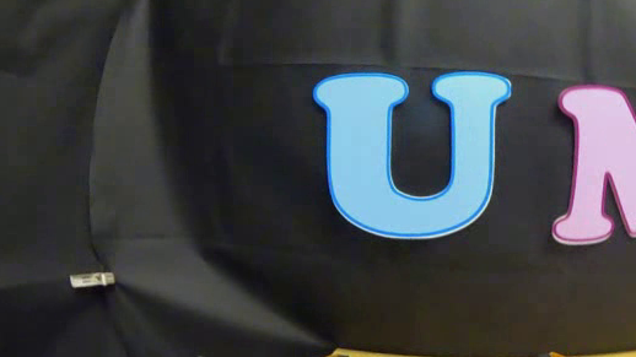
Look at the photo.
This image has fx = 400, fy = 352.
Which of the spot at column 134, row 108 or the spot at column 434, row 206 is the shorter distance from the camera?
=> the spot at column 434, row 206
Camera-to-spot at column 322, row 195 range?
=> 72.0cm
distance from camera to the spot at column 128, row 49?
=> 81.6cm
